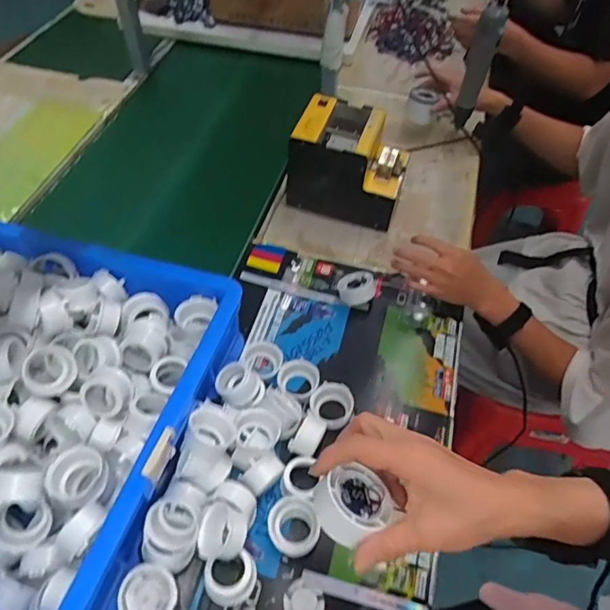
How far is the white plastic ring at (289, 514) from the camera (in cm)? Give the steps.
Endpoints: (293, 496), (293, 558)
Actual span: about 6.8 cm
Span in pixels = 558 - 496 = 62 px
Focal length: about 500 px
Distance from the camera = focal length * actual span / span in pixels = 500 * 6.8 / 62 = 54.8 cm
